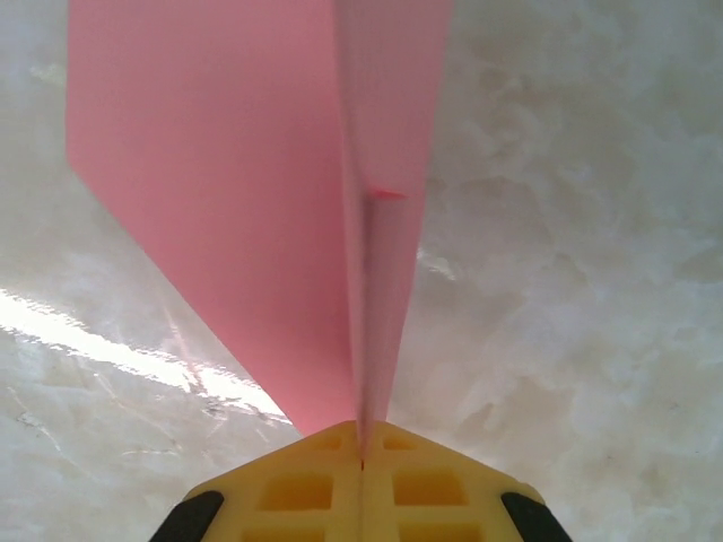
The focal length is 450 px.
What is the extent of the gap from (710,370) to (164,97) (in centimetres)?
24.1

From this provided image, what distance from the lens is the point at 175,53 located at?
0.120 meters

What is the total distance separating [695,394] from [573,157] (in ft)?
0.426

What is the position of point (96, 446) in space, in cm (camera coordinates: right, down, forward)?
(-8.6, 5.5, 14.2)

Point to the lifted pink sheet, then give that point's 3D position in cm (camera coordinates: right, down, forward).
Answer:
(216, 169), at (-4.3, -3.1, 13.1)

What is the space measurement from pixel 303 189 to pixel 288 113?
0.88 inches

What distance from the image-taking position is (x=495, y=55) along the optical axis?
0.454 ft

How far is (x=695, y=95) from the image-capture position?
0.158 meters

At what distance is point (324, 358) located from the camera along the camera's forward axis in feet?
0.502

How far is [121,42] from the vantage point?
4.58 inches

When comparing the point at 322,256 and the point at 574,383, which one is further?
the point at 574,383

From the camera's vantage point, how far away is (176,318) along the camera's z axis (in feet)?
0.452

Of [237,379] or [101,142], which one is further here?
[237,379]

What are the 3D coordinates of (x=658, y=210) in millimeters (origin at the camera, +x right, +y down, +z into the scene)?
(113, -25, 168)

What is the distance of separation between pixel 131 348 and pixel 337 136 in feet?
0.299

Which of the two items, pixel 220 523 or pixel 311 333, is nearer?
pixel 220 523

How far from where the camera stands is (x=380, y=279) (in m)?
0.150

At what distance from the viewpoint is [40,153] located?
0.389ft
